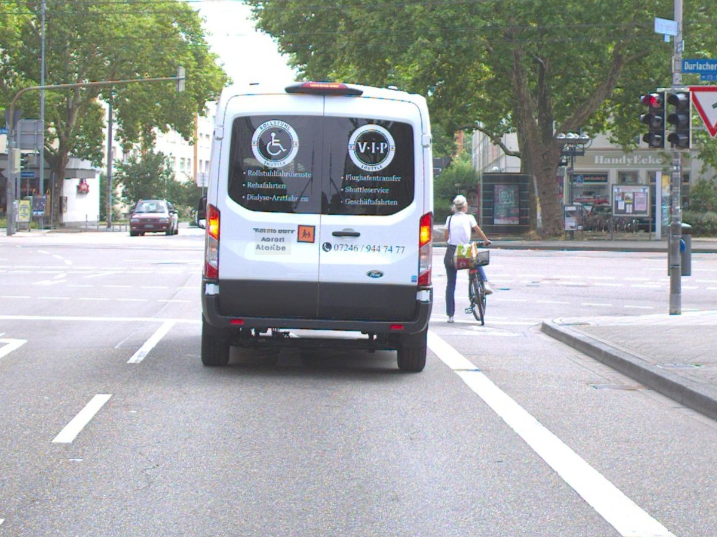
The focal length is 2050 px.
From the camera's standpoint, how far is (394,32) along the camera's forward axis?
70.2 m

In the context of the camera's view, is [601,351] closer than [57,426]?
No

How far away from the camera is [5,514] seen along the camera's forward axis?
31.9 feet

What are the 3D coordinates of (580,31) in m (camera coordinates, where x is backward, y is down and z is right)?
(-69.09, -8.00, 7.52)

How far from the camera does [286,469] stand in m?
11.5

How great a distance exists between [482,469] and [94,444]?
7.92 ft

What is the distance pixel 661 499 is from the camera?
1077cm

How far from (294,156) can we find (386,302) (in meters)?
1.46

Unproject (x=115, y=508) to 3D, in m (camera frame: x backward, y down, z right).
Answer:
(-9.95, 1.15, -1.17)

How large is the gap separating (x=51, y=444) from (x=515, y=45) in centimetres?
6593

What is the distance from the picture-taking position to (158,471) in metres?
11.3

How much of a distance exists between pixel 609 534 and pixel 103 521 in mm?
2365

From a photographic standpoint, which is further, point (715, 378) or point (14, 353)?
point (14, 353)

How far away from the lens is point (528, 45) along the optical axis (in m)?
76.6

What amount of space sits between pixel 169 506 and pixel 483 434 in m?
4.08

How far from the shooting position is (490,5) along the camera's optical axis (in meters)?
70.2

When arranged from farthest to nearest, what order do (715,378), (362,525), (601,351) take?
(601,351) → (715,378) → (362,525)

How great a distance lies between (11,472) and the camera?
11354 millimetres

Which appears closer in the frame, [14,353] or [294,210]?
[294,210]

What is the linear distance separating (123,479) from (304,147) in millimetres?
6991

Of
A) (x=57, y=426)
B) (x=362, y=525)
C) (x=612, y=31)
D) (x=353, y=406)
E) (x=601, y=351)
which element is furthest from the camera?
(x=612, y=31)

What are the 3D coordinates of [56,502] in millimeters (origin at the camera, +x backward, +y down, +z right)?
(-10179, 1150, -1489)

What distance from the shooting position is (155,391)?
15.9 meters
